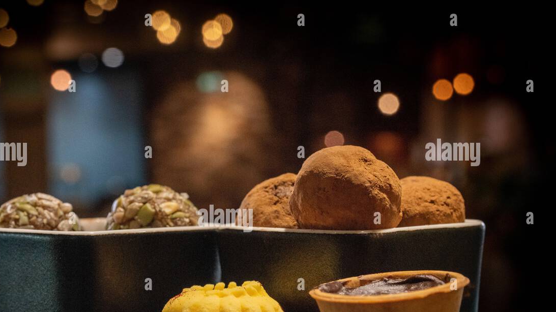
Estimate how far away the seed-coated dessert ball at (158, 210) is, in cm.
48.4
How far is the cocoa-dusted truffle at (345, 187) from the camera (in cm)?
43.6
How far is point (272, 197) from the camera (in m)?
0.466
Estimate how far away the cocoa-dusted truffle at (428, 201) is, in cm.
46.6
